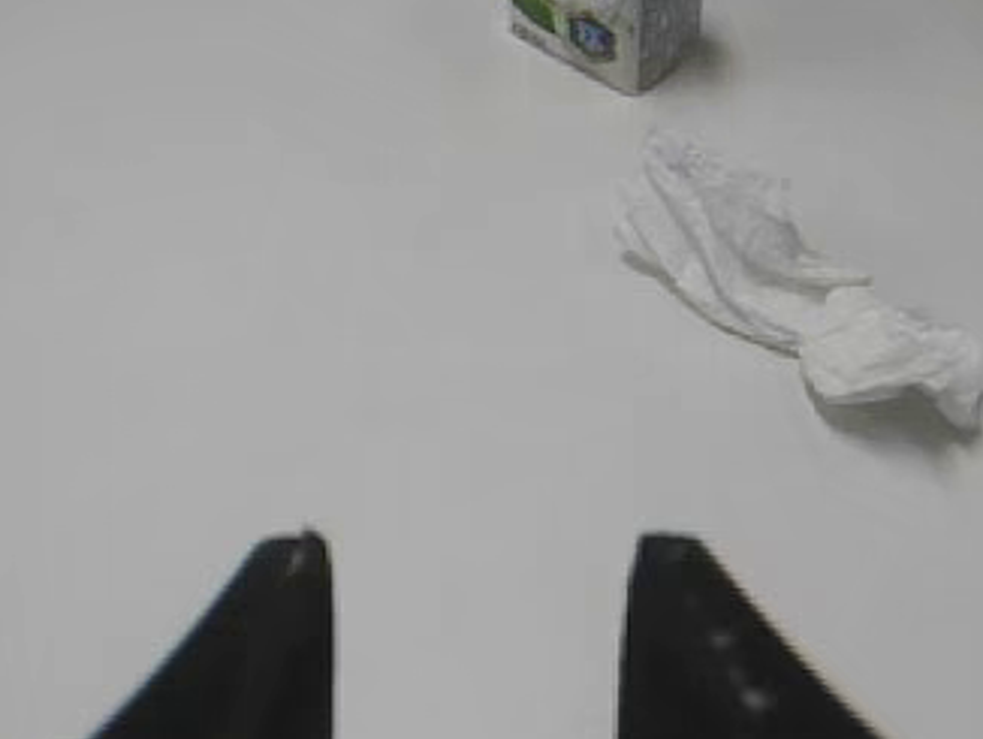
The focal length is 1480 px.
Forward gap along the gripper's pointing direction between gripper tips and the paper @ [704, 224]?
roughly 36.1 centimetres
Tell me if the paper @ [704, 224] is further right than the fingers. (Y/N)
Y
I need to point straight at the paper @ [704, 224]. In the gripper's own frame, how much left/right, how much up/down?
right 8.0 centimetres and down 8.8 centimetres
